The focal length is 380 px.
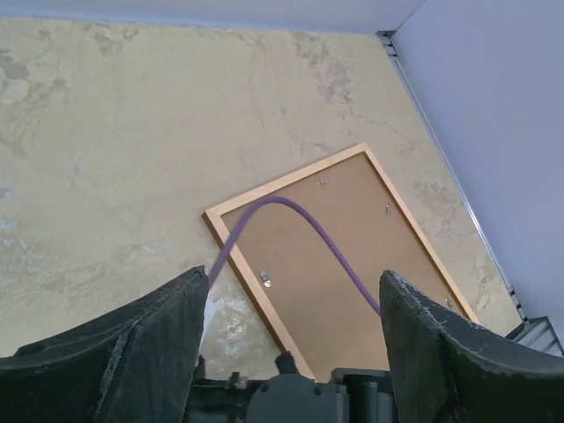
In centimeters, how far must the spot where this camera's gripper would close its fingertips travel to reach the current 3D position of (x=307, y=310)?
40.2

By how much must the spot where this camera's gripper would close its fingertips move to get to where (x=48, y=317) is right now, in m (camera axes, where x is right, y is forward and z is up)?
(-0.251, 0.270, -0.087)

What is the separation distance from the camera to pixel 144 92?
0.567m

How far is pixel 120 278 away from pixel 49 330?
0.084m

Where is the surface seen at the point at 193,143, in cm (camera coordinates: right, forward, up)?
(-12.8, 56.7, 10.0)

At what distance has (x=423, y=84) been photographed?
2.868 ft

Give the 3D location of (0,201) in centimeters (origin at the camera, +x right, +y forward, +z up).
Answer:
(-31.0, 44.3, 1.1)

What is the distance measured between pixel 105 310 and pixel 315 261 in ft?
0.920

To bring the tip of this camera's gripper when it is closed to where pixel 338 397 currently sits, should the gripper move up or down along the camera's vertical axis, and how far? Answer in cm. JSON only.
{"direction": "down", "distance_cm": 9.8}

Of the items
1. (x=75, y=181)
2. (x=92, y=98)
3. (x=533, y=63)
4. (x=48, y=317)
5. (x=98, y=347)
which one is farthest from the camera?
(x=533, y=63)

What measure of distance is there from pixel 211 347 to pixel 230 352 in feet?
0.080

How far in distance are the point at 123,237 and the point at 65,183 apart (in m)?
0.093

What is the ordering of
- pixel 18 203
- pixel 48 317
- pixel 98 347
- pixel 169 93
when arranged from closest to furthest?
pixel 98 347
pixel 48 317
pixel 18 203
pixel 169 93

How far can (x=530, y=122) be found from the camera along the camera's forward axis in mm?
688

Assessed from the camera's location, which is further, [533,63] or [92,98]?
[533,63]

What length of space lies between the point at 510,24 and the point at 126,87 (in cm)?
69.0

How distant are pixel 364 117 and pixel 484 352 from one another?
2.343 ft

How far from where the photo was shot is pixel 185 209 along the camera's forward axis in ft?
1.719

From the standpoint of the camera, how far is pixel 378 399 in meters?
0.300

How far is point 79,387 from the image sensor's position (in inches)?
2.64

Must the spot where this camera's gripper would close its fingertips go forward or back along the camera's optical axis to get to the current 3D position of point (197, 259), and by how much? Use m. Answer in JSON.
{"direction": "forward", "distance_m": 0.356}

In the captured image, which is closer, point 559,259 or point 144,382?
point 144,382

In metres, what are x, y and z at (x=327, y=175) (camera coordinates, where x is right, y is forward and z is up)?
(0.077, 0.632, 0.060)

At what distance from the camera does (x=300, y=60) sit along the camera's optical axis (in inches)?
28.57

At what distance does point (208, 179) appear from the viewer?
554mm

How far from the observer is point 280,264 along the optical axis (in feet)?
1.771

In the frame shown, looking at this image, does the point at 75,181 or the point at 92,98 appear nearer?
the point at 75,181
